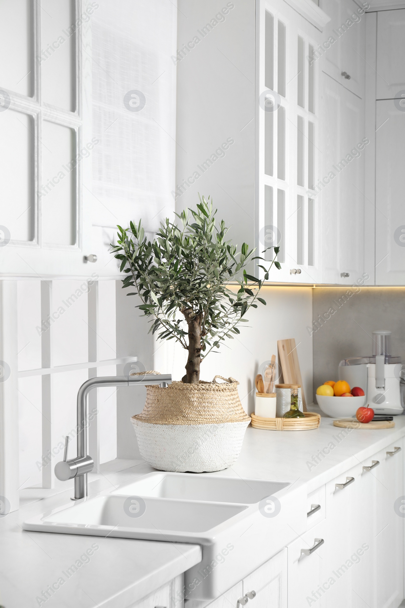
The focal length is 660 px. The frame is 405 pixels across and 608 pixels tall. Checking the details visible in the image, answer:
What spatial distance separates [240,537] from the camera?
1494mm

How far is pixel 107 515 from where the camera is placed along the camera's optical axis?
5.72 feet

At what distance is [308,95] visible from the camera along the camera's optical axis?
271 cm

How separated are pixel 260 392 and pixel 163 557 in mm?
1626

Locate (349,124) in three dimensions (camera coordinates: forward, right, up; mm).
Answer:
(3158, 708, 862)

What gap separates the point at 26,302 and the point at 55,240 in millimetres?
1812

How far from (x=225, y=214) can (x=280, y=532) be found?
3.67 ft

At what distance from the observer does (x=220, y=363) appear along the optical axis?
2.69 meters

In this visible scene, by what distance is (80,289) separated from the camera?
9.66 feet

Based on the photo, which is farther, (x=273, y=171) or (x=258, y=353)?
(x=258, y=353)

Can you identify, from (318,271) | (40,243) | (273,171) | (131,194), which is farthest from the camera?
(318,271)

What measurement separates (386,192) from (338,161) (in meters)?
0.43

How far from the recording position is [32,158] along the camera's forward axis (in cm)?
155

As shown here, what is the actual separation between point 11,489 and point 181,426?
520 mm

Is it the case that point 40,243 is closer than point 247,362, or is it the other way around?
point 40,243

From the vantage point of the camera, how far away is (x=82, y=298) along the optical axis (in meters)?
3.64

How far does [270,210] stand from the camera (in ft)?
7.86

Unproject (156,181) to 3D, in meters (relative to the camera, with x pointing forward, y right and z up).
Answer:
(2.20, -0.15, 0.41)

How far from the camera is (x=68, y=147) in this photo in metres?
1.67

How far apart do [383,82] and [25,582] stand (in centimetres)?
294

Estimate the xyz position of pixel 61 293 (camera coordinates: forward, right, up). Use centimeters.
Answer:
(312, -67, 5)

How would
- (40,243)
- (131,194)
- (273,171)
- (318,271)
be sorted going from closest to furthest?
(40,243)
(131,194)
(273,171)
(318,271)

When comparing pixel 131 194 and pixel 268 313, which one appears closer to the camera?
pixel 131 194
